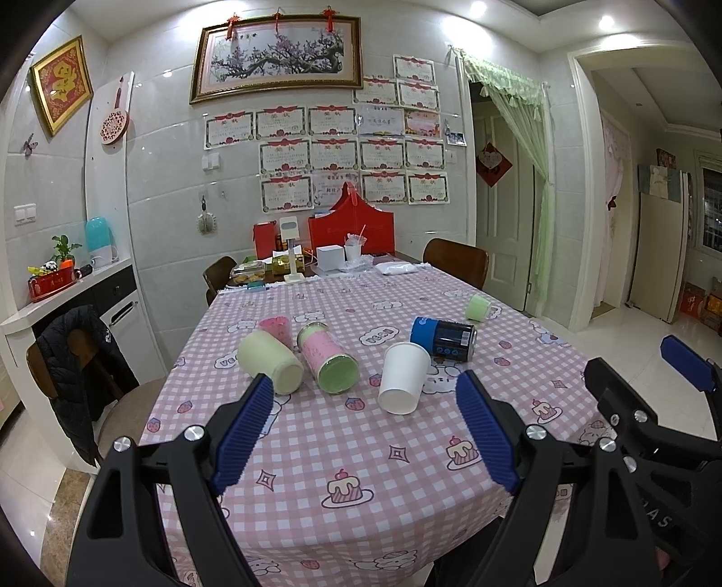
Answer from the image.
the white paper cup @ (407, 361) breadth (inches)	2.3
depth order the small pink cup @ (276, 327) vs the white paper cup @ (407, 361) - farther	small pink cup
